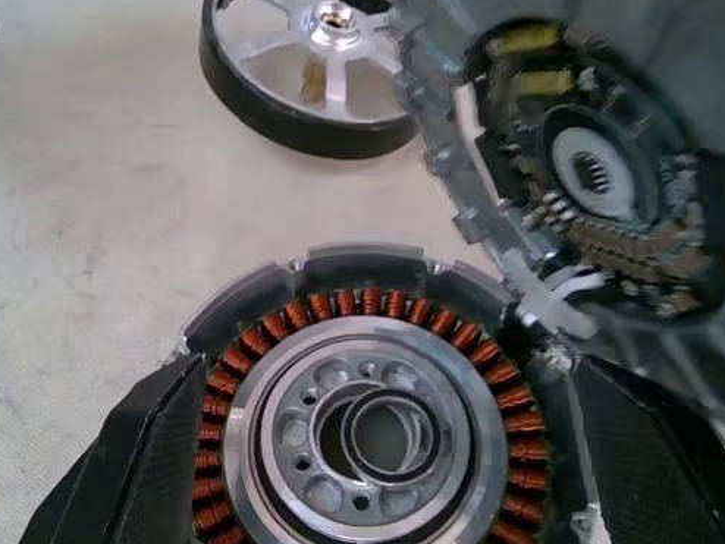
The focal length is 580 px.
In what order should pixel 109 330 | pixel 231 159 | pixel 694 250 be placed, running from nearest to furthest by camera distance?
1. pixel 694 250
2. pixel 109 330
3. pixel 231 159

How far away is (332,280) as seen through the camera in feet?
0.459

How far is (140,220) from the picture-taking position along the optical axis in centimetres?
17.8

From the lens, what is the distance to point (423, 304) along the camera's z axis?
0.137 meters

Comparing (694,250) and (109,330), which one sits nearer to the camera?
(694,250)

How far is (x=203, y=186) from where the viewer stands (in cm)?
18.8

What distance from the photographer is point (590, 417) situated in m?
0.097

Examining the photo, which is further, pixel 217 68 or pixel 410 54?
pixel 217 68

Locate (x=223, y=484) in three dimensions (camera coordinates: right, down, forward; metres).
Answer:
(-0.028, 0.042, 0.112)

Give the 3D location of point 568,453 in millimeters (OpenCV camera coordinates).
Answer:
(41, 36, 117)

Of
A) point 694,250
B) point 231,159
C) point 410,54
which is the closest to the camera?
point 694,250

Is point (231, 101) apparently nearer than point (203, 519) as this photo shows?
No

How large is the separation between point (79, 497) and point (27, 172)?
160mm

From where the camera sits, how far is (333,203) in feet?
0.609

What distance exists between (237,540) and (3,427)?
0.075 meters

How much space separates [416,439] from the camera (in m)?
0.115

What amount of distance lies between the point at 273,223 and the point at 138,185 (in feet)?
0.159

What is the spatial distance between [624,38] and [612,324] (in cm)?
5.5

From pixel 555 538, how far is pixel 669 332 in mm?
47

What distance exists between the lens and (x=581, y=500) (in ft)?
0.365

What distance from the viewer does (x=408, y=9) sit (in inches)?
3.64

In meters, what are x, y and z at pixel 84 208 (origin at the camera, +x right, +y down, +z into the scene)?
(-0.089, -0.020, 0.180)

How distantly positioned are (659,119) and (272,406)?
0.084m
